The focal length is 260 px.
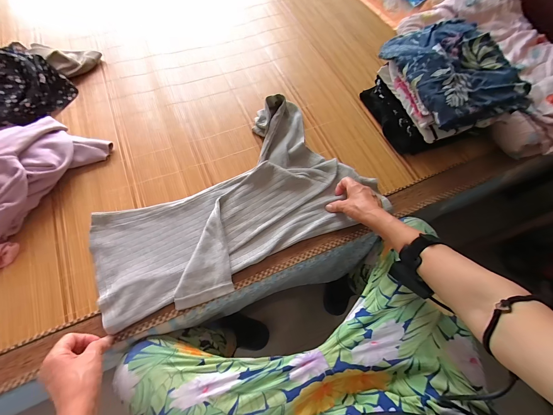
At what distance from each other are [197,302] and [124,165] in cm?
35.9

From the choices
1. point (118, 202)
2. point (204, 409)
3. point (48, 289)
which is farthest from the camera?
point (118, 202)

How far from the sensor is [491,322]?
0.280 m

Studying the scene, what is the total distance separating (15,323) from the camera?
45.2cm

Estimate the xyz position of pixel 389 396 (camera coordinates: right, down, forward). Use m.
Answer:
(0.173, 0.290, 0.394)

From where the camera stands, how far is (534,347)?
0.240 m

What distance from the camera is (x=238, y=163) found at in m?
0.616

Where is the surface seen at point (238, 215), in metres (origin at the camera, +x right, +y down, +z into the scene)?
(-0.081, 0.018, 0.542)

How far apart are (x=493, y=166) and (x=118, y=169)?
35.64 inches

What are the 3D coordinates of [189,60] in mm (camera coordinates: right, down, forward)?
(-253, -429, 748)

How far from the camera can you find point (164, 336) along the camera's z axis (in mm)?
477

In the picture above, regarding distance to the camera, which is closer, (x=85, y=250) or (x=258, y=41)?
(x=85, y=250)

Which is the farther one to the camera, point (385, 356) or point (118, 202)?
point (118, 202)

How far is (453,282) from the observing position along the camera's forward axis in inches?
13.00

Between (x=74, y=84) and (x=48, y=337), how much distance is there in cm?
62.4

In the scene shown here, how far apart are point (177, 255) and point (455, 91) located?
642 mm

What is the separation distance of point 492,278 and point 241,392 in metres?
0.383

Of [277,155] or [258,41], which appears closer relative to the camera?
[277,155]

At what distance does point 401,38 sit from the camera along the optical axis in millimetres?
586

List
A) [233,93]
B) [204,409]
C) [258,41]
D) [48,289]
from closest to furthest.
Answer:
[204,409] → [48,289] → [233,93] → [258,41]

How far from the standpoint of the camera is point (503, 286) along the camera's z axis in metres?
0.299

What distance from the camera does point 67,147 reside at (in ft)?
1.827

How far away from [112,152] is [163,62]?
32.5 centimetres
